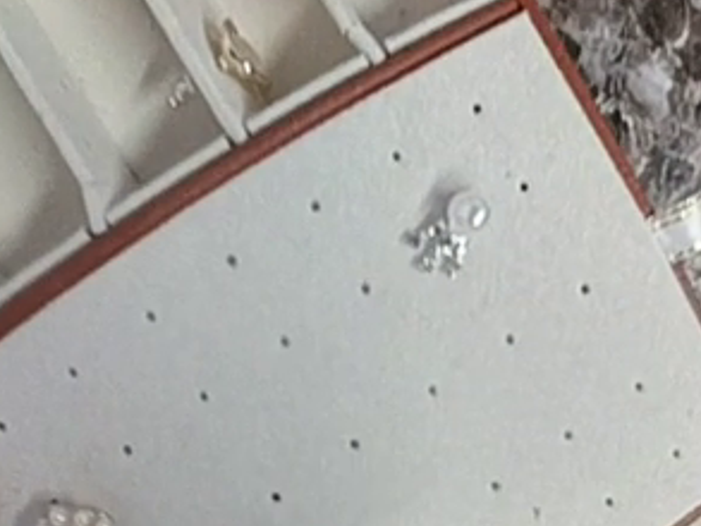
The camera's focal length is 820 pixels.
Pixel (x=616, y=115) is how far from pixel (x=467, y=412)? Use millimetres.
Roughly 68 millimetres.
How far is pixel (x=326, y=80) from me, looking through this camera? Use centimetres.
It's 12.4 centimetres away.
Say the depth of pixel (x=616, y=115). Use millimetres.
The depth is 153 millimetres.
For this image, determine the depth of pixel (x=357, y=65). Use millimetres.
I'd say 125 millimetres.
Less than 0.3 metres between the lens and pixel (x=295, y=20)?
Yes.
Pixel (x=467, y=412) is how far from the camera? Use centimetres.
The camera is 12.4 centimetres from pixel (x=467, y=412).
